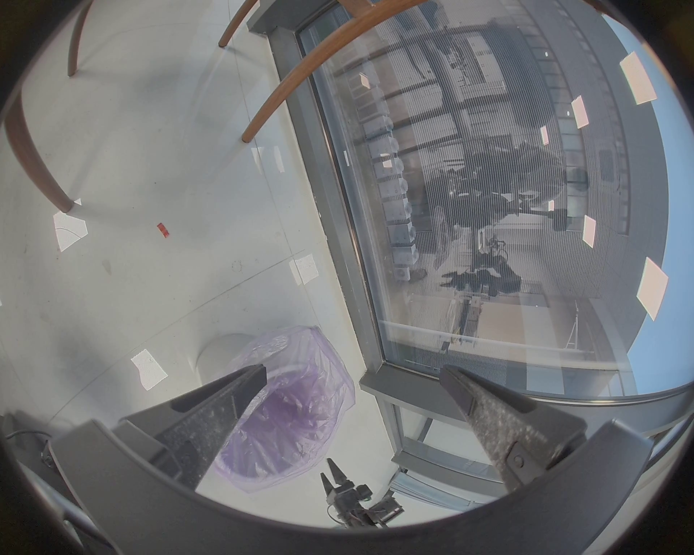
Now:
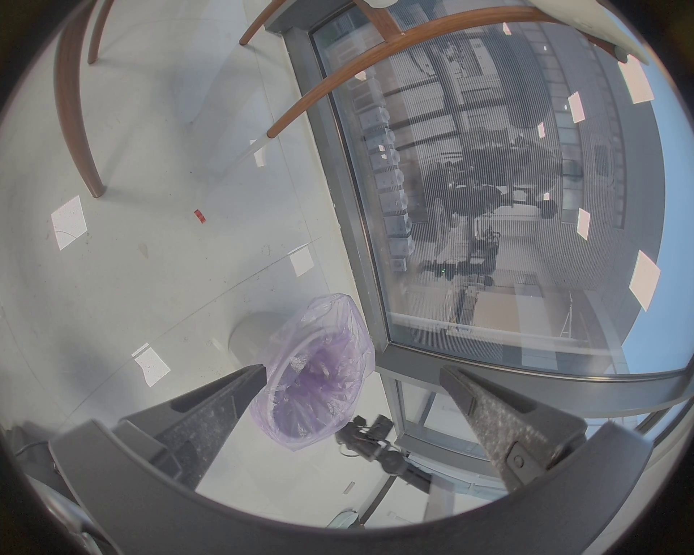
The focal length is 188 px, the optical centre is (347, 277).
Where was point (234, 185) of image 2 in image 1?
[202, 195]
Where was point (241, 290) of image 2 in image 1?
[209, 310]
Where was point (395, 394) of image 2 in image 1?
[392, 412]
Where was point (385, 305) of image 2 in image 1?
[380, 321]
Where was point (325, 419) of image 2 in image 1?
[291, 458]
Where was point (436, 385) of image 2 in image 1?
[432, 411]
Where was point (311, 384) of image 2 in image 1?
[280, 418]
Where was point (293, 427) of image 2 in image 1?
[250, 468]
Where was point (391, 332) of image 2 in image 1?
[386, 350]
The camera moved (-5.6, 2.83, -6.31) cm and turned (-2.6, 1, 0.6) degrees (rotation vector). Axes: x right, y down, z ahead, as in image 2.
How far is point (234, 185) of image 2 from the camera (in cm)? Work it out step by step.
Same point in image 1: (202, 195)
Lens distortion: too large to triangulate
Depth by eye: about 37.7 cm
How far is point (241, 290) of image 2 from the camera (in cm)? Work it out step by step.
Same point in image 1: (209, 310)
Lens distortion: too large to triangulate
Depth by eye: about 41.6 cm
